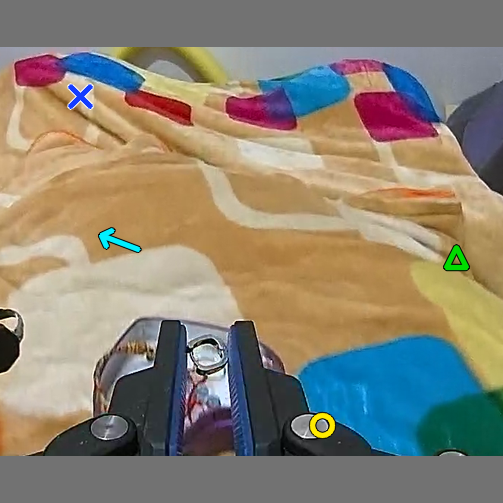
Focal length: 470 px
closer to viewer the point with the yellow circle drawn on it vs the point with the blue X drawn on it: The point with the yellow circle drawn on it
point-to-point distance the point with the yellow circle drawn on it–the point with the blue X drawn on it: 672 mm
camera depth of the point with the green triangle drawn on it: 434 mm
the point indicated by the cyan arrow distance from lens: 369 mm
